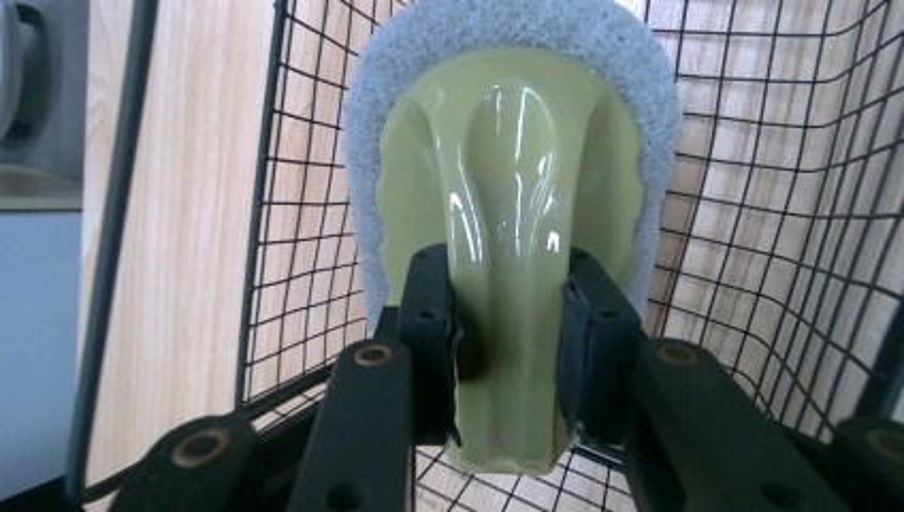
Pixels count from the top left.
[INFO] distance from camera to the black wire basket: 14.7cm
